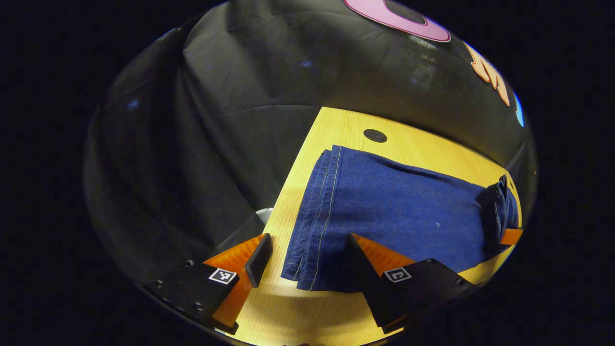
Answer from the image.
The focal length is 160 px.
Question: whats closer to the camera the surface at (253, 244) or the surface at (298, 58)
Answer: surface at (253, 244)

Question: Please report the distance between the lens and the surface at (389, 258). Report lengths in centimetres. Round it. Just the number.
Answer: 9

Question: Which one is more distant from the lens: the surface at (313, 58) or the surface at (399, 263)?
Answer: surface at (313, 58)

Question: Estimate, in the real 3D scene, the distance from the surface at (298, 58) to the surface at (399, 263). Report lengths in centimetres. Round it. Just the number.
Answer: 41

